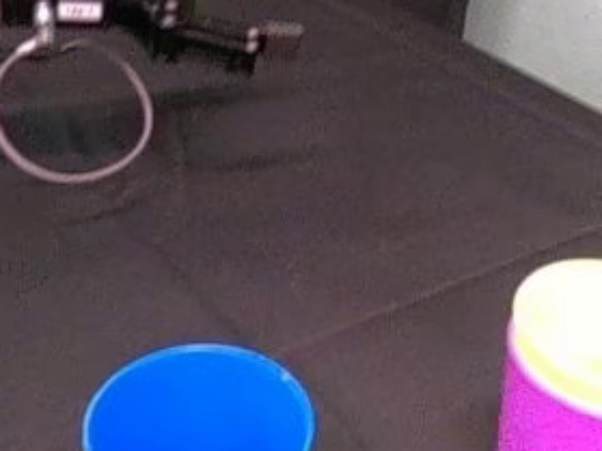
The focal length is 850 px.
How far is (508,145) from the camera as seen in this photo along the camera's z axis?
0.566 meters

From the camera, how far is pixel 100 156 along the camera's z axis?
52.5cm

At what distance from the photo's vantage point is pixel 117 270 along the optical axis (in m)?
0.427

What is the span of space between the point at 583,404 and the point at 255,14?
0.571 m

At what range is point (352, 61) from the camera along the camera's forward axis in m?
0.674

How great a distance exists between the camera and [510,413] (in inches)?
11.04

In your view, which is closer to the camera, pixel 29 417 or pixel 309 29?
pixel 29 417

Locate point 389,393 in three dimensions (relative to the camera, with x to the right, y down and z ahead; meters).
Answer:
(0.038, 0.073, 0.365)

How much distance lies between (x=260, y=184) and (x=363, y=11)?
1.042ft

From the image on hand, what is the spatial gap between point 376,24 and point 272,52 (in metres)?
0.322

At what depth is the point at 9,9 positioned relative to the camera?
1.371ft

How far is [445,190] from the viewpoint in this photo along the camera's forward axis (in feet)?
1.680

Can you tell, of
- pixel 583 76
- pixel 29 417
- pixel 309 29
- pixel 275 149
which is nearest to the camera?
pixel 29 417

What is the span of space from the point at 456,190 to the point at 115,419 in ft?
1.031

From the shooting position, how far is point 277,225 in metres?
0.470

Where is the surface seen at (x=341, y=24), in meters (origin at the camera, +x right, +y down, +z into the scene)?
(0.035, -0.172, 0.737)

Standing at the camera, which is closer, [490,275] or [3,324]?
[3,324]

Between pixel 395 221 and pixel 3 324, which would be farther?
pixel 395 221

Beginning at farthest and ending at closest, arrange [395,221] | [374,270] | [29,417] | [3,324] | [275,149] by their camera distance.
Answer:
[275,149]
[395,221]
[374,270]
[3,324]
[29,417]

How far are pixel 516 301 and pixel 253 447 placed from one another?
0.097 m

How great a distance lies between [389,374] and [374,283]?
2.62 inches

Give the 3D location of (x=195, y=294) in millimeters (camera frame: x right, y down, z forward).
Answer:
(-52, 34, 416)

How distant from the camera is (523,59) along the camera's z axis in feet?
3.443
